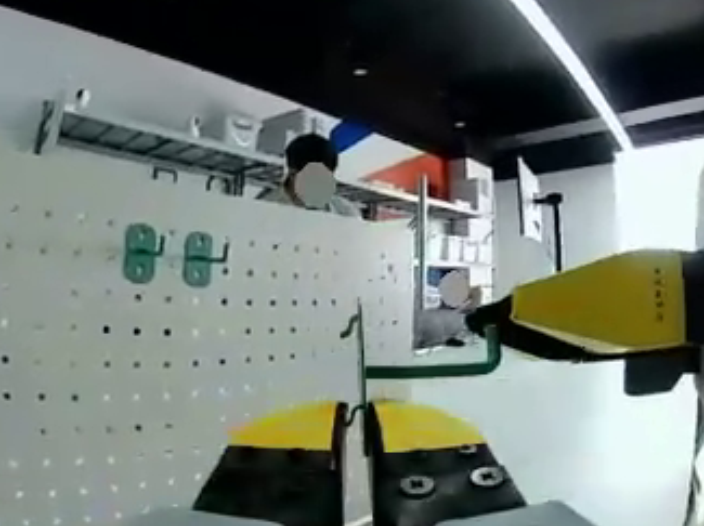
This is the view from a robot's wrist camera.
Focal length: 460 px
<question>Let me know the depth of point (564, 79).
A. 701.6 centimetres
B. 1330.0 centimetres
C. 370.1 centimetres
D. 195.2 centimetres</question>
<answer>C</answer>
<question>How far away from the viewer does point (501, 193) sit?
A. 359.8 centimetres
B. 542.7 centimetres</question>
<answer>B</answer>
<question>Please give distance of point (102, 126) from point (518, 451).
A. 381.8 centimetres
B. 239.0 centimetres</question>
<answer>B</answer>
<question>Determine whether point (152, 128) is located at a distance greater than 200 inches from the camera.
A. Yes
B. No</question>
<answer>B</answer>
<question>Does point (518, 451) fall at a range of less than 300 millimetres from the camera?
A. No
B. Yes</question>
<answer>A</answer>
